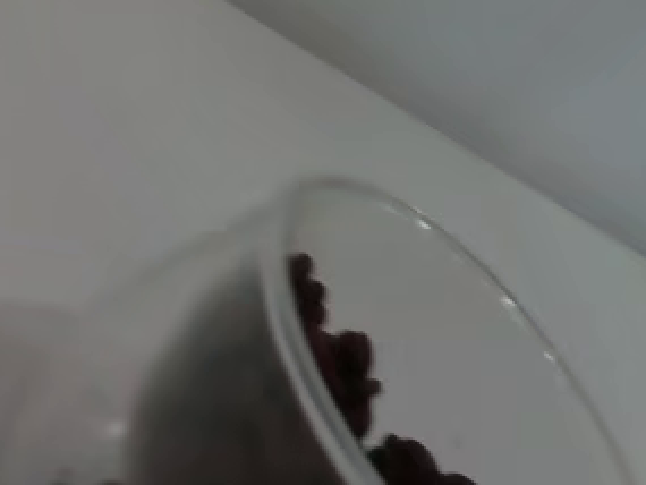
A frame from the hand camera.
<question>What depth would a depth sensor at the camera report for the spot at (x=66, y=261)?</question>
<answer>292 mm</answer>
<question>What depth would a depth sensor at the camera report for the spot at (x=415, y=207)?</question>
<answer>462 mm</answer>
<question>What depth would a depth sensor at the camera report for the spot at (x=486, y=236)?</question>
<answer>496 mm</answer>
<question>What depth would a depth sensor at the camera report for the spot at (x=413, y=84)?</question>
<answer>515 mm</answer>
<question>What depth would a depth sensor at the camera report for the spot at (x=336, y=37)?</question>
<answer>484 mm</answer>
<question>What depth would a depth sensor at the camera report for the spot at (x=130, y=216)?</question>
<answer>321 mm</answer>
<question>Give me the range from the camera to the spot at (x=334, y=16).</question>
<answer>477 mm</answer>
